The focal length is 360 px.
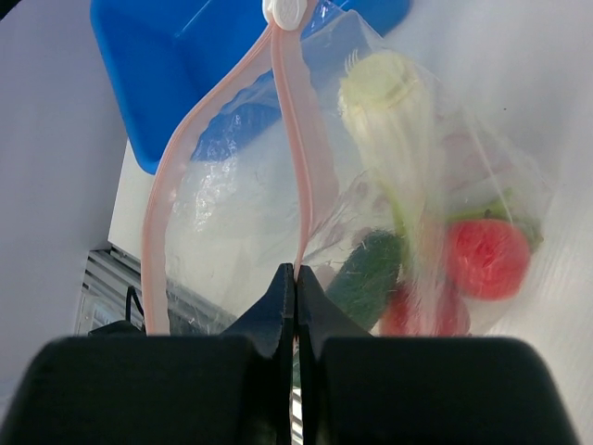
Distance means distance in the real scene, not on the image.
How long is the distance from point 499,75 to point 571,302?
230mm

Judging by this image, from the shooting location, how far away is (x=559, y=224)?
0.337 meters

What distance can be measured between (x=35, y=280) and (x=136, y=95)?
0.422 m

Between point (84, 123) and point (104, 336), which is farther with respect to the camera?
point (84, 123)

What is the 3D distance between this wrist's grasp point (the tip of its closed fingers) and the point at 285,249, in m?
0.340

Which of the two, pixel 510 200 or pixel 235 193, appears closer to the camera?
pixel 510 200

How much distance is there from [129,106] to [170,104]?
0.232 feet

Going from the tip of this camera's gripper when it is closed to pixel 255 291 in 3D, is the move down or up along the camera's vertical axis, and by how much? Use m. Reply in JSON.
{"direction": "down", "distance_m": 0.074}

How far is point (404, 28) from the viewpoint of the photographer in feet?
1.349

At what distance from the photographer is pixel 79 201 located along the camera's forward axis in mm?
684

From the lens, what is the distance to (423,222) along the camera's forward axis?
360 mm

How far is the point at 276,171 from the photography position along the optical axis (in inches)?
19.58

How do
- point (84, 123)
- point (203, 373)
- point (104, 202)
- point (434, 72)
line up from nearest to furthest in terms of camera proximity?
point (203, 373) < point (434, 72) < point (84, 123) < point (104, 202)

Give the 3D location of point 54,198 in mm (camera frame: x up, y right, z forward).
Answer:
(50, -442, 645)

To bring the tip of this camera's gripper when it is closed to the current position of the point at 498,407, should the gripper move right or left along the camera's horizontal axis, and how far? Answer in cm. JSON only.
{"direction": "right", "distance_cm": 1.9}

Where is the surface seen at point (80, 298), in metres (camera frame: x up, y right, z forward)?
(-0.148, -0.456, 0.745)

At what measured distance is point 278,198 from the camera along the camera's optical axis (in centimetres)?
49.8

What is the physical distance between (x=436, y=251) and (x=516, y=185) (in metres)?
0.103

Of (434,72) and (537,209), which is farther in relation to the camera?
(434,72)

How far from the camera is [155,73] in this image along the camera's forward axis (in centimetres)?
53.6

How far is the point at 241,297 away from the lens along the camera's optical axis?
533 mm

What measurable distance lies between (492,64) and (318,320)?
1.266ft

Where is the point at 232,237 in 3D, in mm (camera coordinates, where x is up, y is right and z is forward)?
(-17, -101, 537)

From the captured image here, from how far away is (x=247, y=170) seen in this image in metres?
0.518

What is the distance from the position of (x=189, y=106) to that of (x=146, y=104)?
0.076 metres

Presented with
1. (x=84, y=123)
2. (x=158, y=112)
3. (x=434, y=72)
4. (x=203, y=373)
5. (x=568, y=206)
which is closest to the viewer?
(x=203, y=373)

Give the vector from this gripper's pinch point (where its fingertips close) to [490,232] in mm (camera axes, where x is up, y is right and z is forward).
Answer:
(14, 173, 175)
